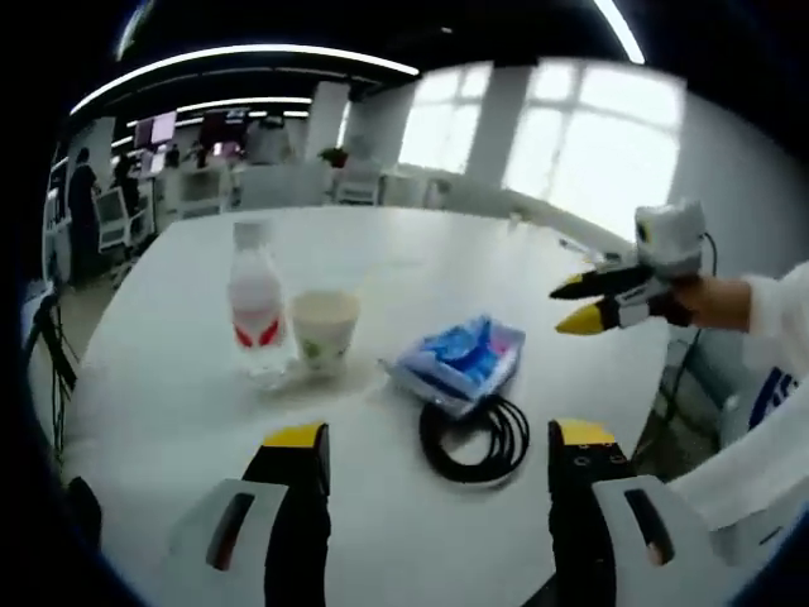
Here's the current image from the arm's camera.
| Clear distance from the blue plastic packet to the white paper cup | 4 centimeters |
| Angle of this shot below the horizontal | 30° |
